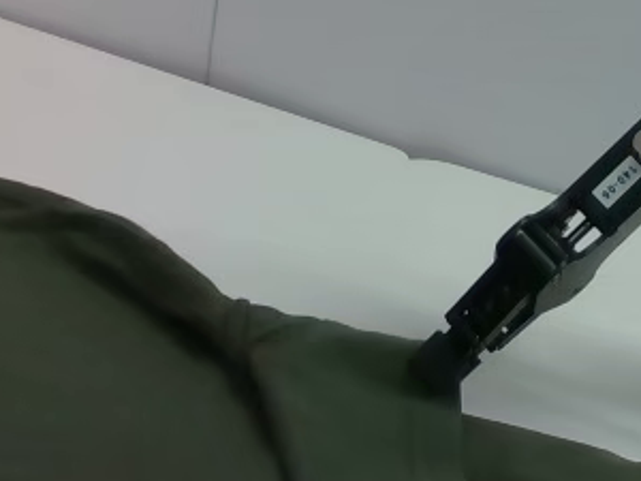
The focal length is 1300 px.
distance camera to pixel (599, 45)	86.5 cm
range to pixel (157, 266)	62.8 cm
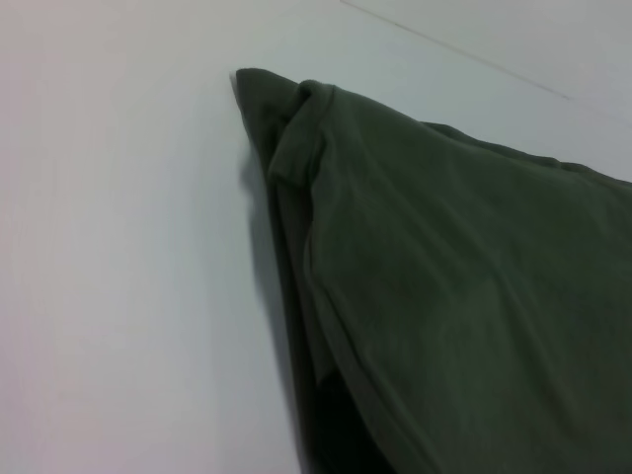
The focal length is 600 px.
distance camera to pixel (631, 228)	41.4 cm
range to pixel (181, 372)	20.1 cm
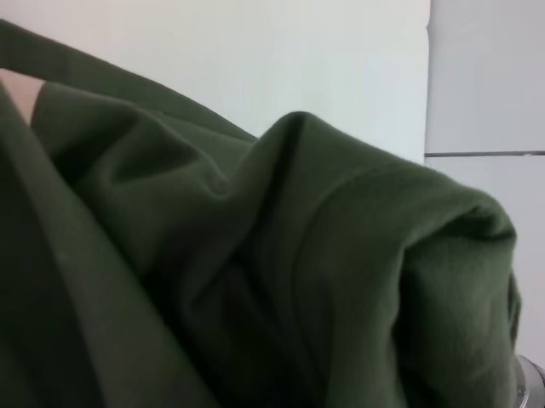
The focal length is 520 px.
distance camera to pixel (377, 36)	57.4 cm
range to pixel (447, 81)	75.3 cm
